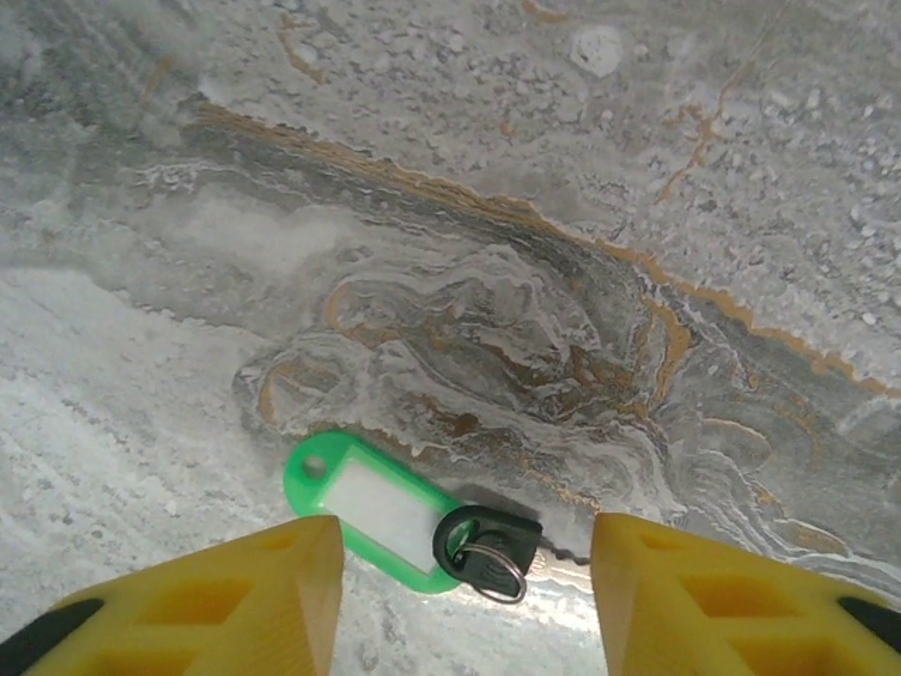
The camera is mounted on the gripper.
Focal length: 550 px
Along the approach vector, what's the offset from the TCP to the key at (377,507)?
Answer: ~1.1 inches
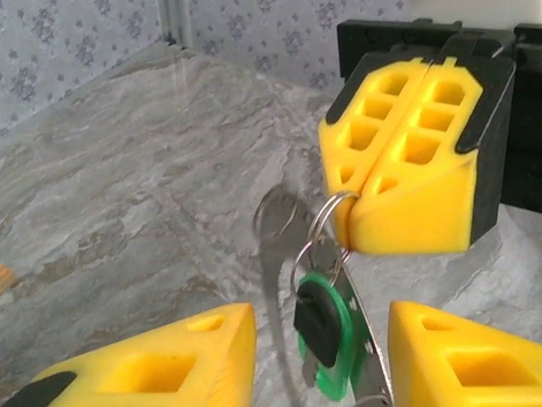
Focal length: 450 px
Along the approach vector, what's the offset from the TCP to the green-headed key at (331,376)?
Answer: ~0.5 inches
